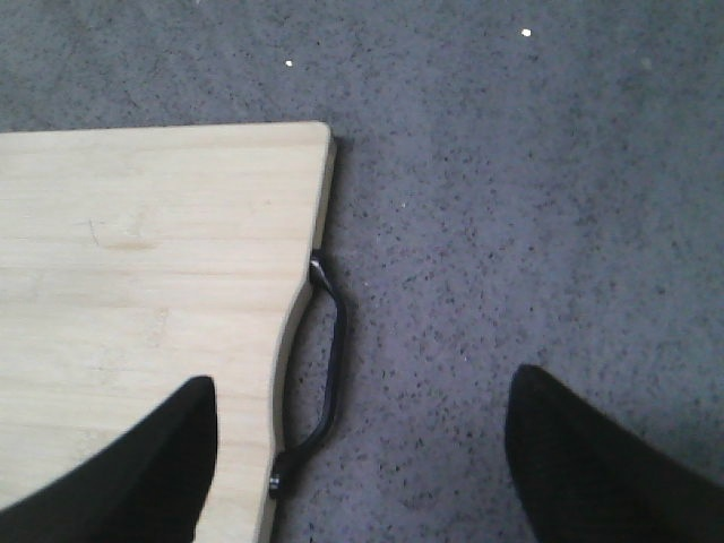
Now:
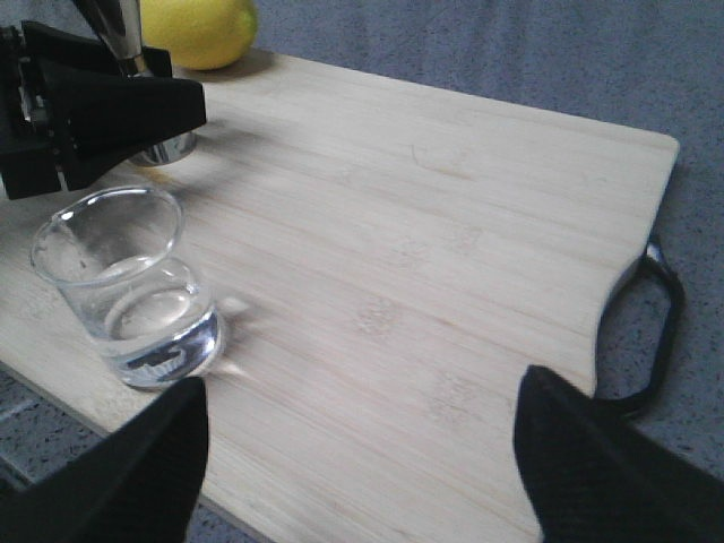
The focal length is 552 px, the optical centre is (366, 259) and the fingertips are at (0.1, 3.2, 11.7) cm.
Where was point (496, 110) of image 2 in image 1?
[162, 142]
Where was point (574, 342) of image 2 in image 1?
[254, 409]
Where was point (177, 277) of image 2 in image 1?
out of view
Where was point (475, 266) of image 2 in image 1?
[167, 357]
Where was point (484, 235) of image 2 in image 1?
[171, 315]
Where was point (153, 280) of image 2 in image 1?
out of view
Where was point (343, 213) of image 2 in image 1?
[36, 339]
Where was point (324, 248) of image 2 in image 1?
[24, 392]
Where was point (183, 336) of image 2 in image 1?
out of view
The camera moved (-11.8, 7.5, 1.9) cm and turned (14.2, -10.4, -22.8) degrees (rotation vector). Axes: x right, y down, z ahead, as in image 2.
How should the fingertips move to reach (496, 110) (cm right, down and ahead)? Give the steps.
Match in image 1: (162, 142)
Lens distortion: small
Without the rotation = (162, 142) rotated by (-14.2, 10.4, 22.8) degrees = (303, 234)
Shift in x = 303 - 496 = -193 px
Pixels from centre = 303 - 366 = -63 px
Depth = (focal length · move right - pixels from centre · move ahead) / shift = (552 · (-11.8) - (-63) · 1.9) / (-193) = (-6513.6 - (-119.7)) / (-193) = -6393.9 / (-193) = 33.1 cm
Right of the camera = (x - centre x) · depth / focal length = (496 - 366) · 33.1 / 552 = 7.8 cm
Down from the camera = (y - centre y) · depth / focal length = (110 - 259) · 33.1 / 552 = -8.9 cm
From the fingertips = (right, down, depth) - fingertips = (7.8, -8.9, 33.1) - (0.1, 3.2, 11.7) = (7.7, -12.1, 21.4) cm
Between the fingers? no
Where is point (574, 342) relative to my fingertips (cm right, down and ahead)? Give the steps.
Match in image 1: (254, 409)
Lens distortion: small
Without the rotation = (254, 409) rotated by (-14.2, 10.4, 22.8) degrees = (268, 518)
Shift in x = 268 - 574 = -306 px
Pixels from centre = 268 - 366 = -98 px
Depth = (focal length · move right - pixels from centre · move ahead) / shift = (552 · (-11.8) - (-98) · 1.9) / (-306) = (-6513.6 - (-186.2)) / (-306) = -6327.4 / (-306) = 20.7 cm
Right of the camera = (x - centre x) · depth / focal length = (574 - 366) · 20.7 / 552 = 7.8 cm
Down from the camera = (y - centre y) · depth / focal length = (342 - 259) · 20.7 / 552 = 3.1 cm
From the fingertips = (right, down, depth) - fingertips = (7.8, 3.1, 20.7) - (0.1, 3.2, 11.7) = (7.7, -0.1, 9.0) cm
Between the fingers? no
